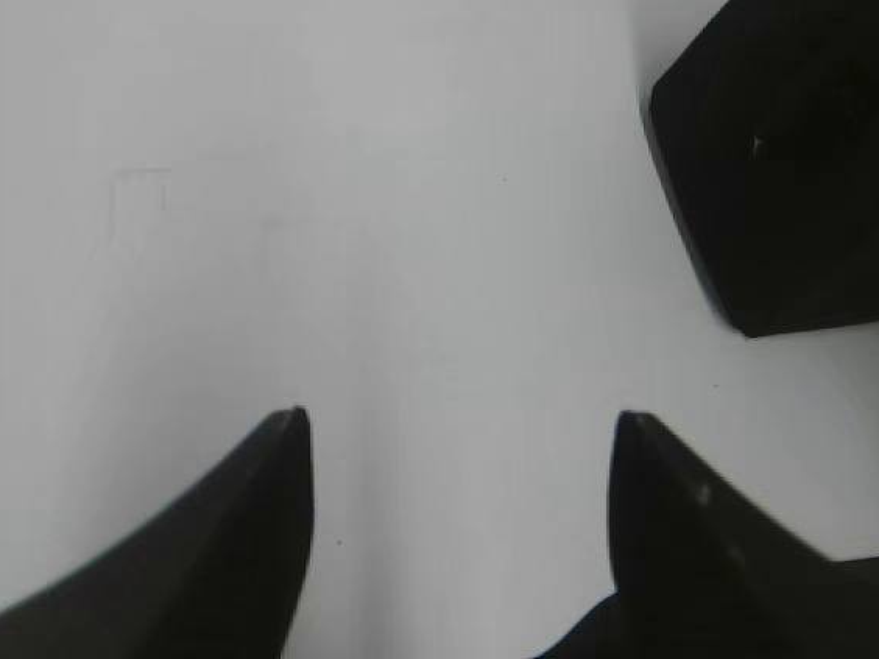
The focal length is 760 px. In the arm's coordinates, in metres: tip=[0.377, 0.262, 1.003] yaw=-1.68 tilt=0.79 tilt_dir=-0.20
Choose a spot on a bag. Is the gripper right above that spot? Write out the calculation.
Bag: at (812, 145)
Going straight down, the gripper lands at: (405, 562)
Offset right in the picture ≈ 0.161 m
Offset up in the picture ≈ 0.159 m
Picture right, in the arm's axes = (cos(yaw), sin(yaw)) = (cos(-1.68), sin(-1.68)) = (-0.109, -0.994)
Picture up, in the arm's axes = (-sin(yaw), cos(yaw)) = (0.994, -0.109)
Move = offset right × picture right + offset up × picture up = 0.161 × (-0.109, -0.994) + 0.159 × (0.994, -0.109) = (0.140, -0.177) m
Target = tip + move = (0.377, 0.262) + (0.140, -0.177) = (0.517, 0.085) m
Length of the move = √(0.140² + (-0.177)²) = 0.226 m
Lined up (within 0.02 m)? 0.226 ≥ 0.02, so no
